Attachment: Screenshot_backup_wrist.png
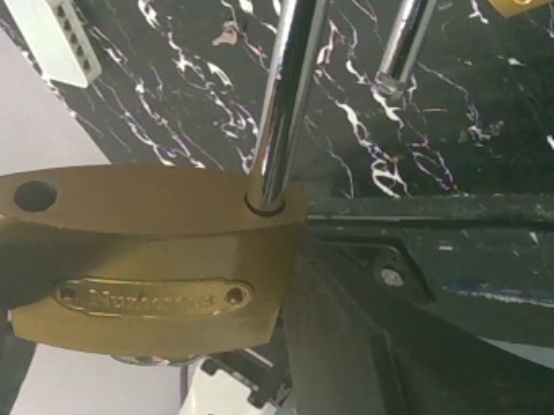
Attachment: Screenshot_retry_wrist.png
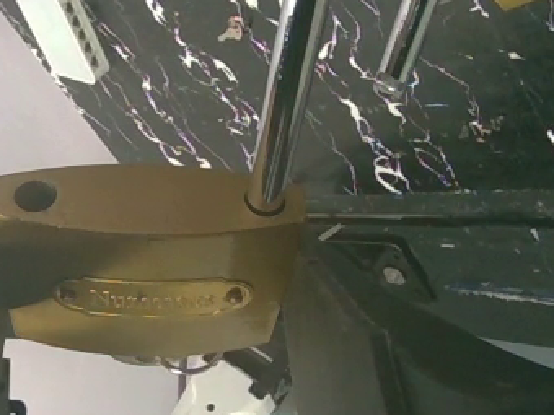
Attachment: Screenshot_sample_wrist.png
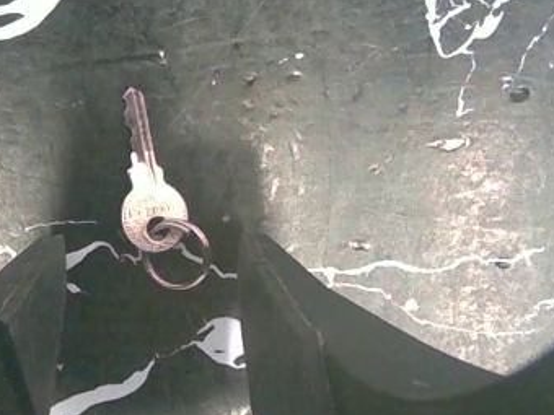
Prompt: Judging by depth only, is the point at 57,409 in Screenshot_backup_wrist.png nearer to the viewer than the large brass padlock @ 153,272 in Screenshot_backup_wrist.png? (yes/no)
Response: No.

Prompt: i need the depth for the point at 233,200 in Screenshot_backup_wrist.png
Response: That's 13.5 cm.

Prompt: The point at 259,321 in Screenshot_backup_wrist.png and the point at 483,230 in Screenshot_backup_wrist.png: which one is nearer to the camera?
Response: The closer one is the point at 259,321 in Screenshot_backup_wrist.png.

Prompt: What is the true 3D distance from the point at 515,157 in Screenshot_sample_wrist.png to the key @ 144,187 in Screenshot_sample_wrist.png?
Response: My estimate is 8.3 cm.

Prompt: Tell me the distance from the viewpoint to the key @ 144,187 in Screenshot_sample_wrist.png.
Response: It's about 15.0 cm away.

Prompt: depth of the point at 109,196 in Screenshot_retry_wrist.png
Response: I'd estimate 13.0 cm.

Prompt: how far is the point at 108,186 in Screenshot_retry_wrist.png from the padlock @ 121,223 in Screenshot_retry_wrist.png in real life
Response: About 1.1 cm, straight-line.

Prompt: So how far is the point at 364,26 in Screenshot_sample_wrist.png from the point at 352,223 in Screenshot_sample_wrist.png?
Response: Straight line: 4.3 cm.

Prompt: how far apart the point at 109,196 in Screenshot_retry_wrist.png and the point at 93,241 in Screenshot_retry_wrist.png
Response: Close to 1.0 cm.

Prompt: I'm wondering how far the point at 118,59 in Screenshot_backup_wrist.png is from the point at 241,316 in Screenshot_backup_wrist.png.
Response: ~52.3 cm

